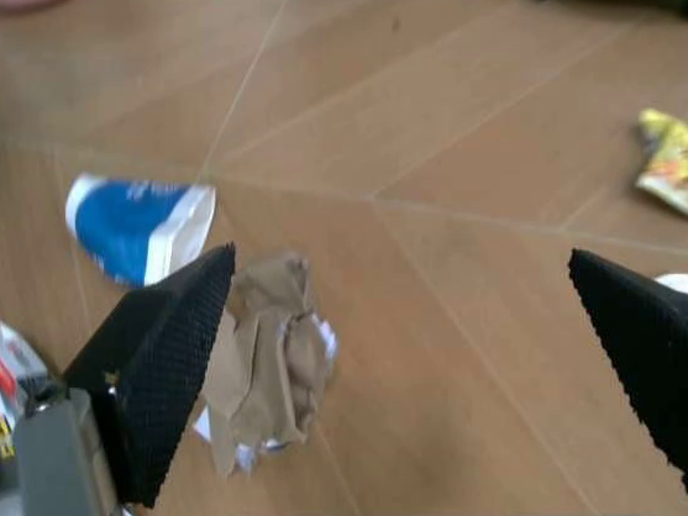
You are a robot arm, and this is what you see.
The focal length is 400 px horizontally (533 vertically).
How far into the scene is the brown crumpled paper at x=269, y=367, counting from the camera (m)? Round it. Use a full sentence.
From the viewpoint of this photo, the brown crumpled paper at x=269, y=367 is 0.29 m away.

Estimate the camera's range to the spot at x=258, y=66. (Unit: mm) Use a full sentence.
The distance from the camera to the spot at x=258, y=66 is 567 mm.

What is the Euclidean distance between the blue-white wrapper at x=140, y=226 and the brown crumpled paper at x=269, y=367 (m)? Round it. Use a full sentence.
The real-world distance between the blue-white wrapper at x=140, y=226 and the brown crumpled paper at x=269, y=367 is approximately 0.17 m.

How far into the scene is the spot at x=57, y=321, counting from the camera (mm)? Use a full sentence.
The distance between the lens and the spot at x=57, y=321 is 388 mm.

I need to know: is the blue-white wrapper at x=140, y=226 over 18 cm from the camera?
yes

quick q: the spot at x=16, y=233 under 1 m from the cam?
yes

